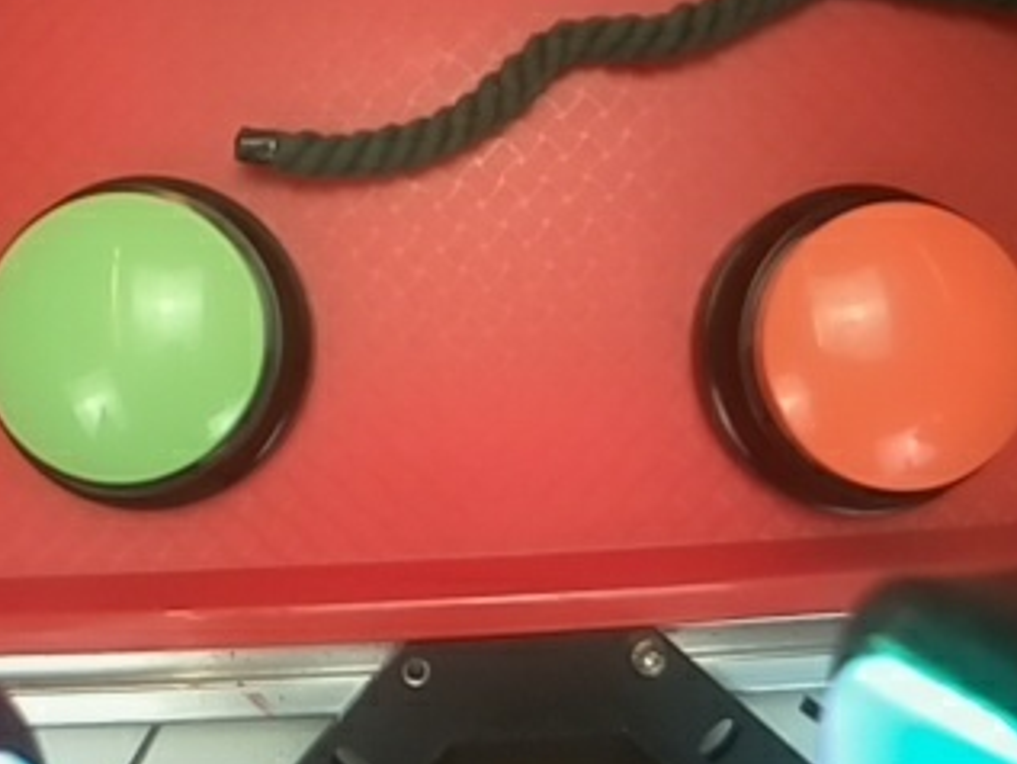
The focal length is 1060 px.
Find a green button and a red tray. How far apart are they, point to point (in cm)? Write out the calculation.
Green button: at (126, 348), depth ≈ 24.9 cm
Red tray: at (444, 553), depth ≈ 28.4 cm
Offset in the image plane ≈ 9.2 cm
Depth offset = 28.4 - 24.9 = 3.5 cm
Distance = sqrt(offset in the image plane^2 + depth offset^2) = sqrt(9.2^2 + 3.5^2) = 9.8 cm
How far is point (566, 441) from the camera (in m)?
0.286
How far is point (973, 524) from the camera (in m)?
0.287
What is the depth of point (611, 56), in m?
0.289
